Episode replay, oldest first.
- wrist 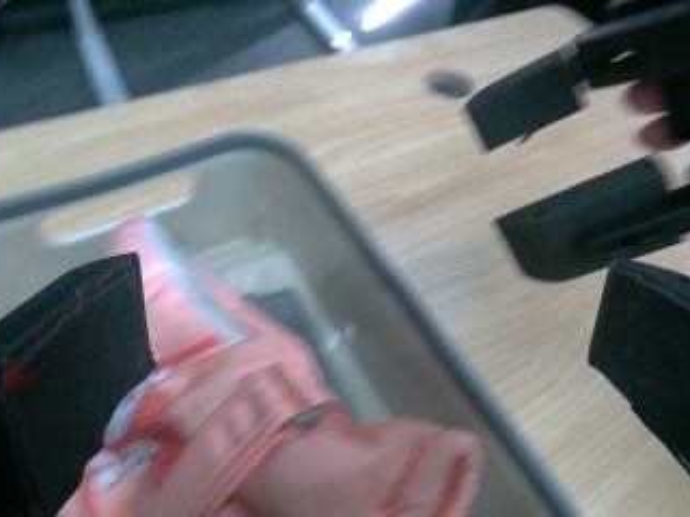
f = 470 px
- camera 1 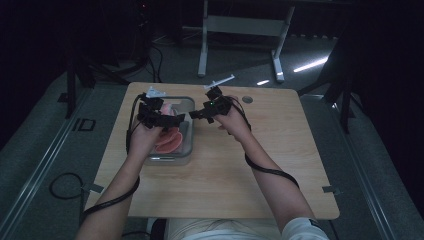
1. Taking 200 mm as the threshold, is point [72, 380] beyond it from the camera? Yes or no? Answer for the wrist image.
no
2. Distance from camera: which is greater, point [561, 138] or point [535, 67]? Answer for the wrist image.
point [561, 138]
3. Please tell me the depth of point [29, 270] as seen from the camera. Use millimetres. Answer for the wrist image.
241
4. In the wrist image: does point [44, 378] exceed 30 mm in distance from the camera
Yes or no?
yes
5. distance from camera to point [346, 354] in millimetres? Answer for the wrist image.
287
